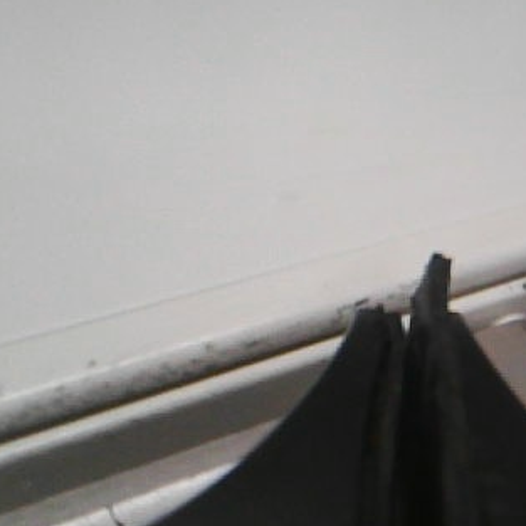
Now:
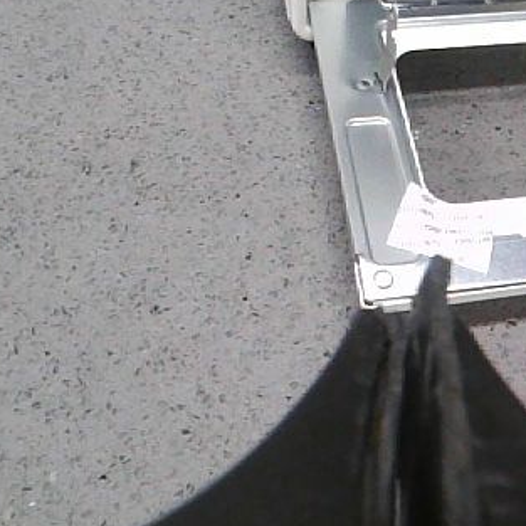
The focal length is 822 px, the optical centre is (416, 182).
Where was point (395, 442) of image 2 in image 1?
on the gripper
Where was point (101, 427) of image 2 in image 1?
out of view
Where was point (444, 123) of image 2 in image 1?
out of view
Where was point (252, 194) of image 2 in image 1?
out of view
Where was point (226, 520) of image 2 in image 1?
on the gripper
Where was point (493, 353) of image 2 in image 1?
out of view
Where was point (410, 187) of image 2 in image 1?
out of view
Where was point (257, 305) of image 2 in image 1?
out of view
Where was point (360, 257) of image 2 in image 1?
out of view
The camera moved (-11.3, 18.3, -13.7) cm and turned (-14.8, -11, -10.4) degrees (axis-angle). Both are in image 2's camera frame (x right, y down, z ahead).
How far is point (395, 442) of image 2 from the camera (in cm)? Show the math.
Match in image 1: it moves with the camera, so can't triangulate
Estimated depth ≈ 9.8 cm
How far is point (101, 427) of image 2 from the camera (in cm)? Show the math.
Match in image 1: out of view, so can't triangulate
Estimated depth ≈ 28.0 cm
